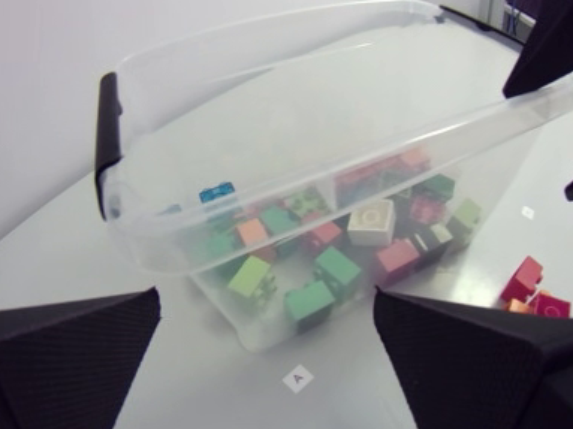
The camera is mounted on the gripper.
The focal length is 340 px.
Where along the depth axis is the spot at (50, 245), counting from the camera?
12.8 inches
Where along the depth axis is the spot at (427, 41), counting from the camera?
10.2 inches
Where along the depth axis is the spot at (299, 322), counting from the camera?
8.9 inches
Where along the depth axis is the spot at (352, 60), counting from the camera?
10.5 inches
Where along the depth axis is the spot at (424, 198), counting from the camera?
6.7 inches
